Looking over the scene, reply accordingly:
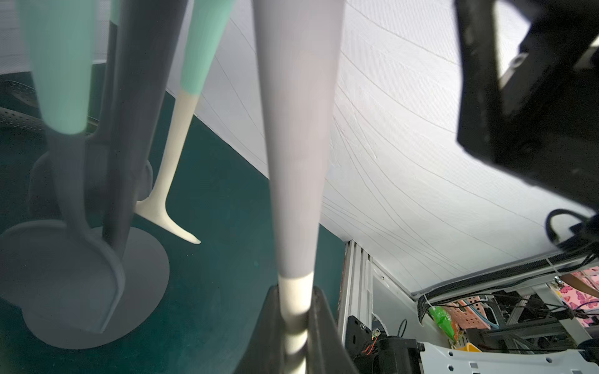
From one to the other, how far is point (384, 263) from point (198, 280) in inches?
21.03

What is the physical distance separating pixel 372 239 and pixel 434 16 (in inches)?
19.36

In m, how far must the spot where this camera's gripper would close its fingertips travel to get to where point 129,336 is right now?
0.289

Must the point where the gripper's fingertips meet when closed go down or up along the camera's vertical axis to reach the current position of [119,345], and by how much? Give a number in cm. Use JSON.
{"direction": "down", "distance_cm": 13.1}

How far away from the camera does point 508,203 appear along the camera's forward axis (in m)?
0.452

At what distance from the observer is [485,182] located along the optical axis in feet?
1.457

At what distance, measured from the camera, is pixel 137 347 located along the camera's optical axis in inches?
10.04

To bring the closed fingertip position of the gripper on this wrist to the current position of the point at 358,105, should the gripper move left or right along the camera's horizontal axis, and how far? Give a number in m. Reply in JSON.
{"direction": "right", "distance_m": 0.131}

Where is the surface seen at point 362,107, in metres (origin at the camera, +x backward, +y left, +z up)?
(-0.443, -0.140, 0.146)

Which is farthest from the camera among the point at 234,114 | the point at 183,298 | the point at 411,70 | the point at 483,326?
the point at 483,326

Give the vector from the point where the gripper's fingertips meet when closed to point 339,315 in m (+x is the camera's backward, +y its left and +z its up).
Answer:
(-0.370, -0.095, -0.229)

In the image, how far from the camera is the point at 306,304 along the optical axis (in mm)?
73

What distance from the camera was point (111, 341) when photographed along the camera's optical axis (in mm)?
245

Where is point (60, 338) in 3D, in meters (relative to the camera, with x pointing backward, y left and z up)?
(-0.222, 0.250, -0.157)

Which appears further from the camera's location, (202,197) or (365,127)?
(365,127)

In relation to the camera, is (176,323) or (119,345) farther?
(176,323)

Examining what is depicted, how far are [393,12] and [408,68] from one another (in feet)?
0.294

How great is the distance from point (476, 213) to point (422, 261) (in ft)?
0.642

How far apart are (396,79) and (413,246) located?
16.37 inches

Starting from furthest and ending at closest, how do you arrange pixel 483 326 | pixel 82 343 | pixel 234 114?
pixel 483 326
pixel 234 114
pixel 82 343

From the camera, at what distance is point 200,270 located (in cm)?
34.3

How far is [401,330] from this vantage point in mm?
556

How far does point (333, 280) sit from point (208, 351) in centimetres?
30.3

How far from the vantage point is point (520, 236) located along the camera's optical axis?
0.479 m

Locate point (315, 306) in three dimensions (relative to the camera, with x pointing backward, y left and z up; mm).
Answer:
(-74, -7, -42)

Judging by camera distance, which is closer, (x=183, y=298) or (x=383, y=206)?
(x=183, y=298)

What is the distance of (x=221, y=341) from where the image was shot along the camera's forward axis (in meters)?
0.308
